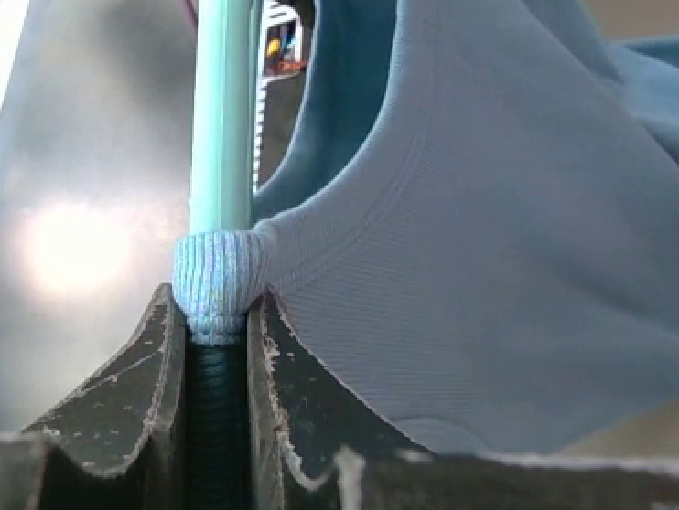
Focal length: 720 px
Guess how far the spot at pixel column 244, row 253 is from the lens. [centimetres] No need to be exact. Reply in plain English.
The depth of the spot at pixel column 244, row 253 is 13 cm.
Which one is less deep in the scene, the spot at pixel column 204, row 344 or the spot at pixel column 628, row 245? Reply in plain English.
Looking at the spot at pixel column 204, row 344 and the spot at pixel column 628, row 245, what sits nearer the lens is the spot at pixel column 204, row 344.
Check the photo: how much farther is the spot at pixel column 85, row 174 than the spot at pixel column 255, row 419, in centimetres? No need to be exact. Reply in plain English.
Subtracting the depth of the spot at pixel column 255, row 419 from that of the spot at pixel column 85, row 174 gives 58 cm.
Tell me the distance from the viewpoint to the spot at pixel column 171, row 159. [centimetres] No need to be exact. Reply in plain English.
The spot at pixel column 171, row 159 sits 62 cm from the camera.
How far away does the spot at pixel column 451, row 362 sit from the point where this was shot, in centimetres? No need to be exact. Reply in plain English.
The distance from the camera to the spot at pixel column 451, row 362 comes out to 24 cm.
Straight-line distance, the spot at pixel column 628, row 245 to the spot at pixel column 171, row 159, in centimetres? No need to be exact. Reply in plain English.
The distance separating the spot at pixel column 628, row 245 and the spot at pixel column 171, row 159 is roughly 40 cm.
